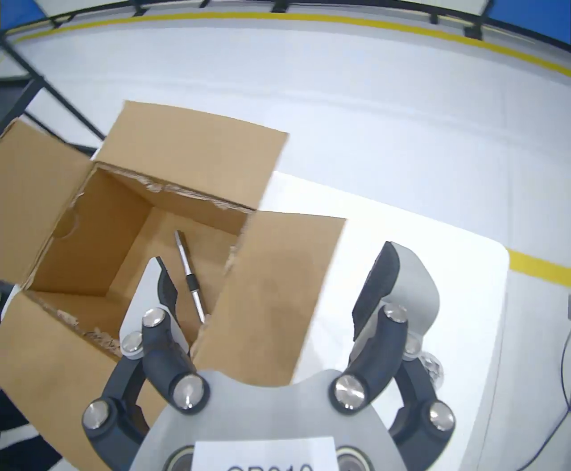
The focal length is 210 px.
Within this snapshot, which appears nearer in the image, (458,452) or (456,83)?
(458,452)

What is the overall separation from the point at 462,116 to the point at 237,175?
158.1 centimetres

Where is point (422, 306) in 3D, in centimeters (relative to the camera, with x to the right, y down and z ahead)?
(5.2, 2.5, 7.6)

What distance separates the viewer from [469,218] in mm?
999

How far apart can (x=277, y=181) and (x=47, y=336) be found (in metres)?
0.433

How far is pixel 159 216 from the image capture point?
1.516 feet

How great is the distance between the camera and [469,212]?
1007mm

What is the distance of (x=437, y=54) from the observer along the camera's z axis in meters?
1.359

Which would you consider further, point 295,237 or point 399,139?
point 399,139

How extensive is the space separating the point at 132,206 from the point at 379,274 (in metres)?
0.480

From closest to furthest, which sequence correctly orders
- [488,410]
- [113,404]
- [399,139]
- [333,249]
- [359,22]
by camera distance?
[113,404]
[333,249]
[488,410]
[399,139]
[359,22]

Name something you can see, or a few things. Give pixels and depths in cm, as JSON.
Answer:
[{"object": "rod", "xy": [190, 276], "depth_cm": 40.4}, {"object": "small shiny crinkled ball", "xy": [434, 366], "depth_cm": 33.3}, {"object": "box", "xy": [285, 291], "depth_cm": 22.5}]

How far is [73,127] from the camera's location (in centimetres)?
141.8

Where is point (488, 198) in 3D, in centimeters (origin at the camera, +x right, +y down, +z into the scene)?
(105.6, -18.8, 101.5)

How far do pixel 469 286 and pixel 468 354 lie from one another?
0.111 m

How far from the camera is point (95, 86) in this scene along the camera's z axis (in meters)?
1.577

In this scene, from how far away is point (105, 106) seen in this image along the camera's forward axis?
4.842ft

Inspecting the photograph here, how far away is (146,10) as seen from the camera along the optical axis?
1.910 m
